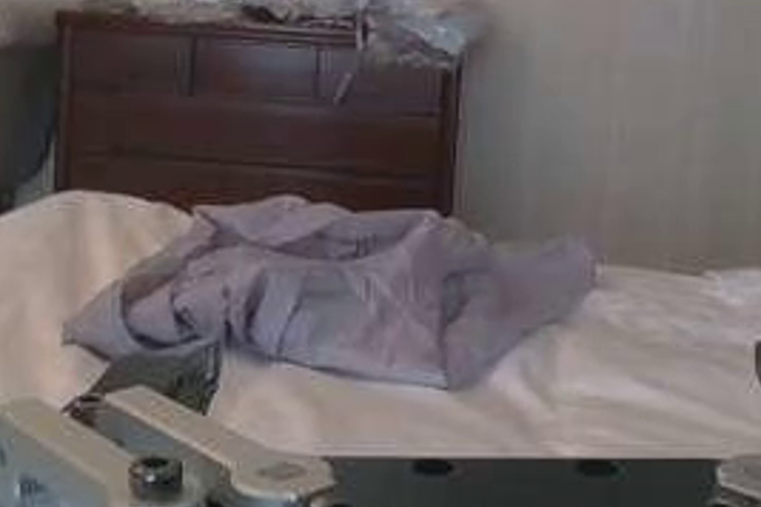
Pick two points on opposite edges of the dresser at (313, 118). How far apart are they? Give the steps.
Actual size ≈ 113.2 cm
Edges: (62, 105), (457, 126)
Apparent size = √((457 - 62)² + (126 - 105)²) = 396 px
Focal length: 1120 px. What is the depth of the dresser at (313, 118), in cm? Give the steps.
Depth = focal length · actual size / apparent size = 1120 · 113.2 / 396 = 320.2 cm
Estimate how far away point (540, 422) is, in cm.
100.1
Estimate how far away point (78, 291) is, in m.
1.262
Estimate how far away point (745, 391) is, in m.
1.098
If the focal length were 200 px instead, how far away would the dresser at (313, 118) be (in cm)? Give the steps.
Depth = focal length · actual size / apparent size = 200 · 113.2 / 396 = 57.2 cm
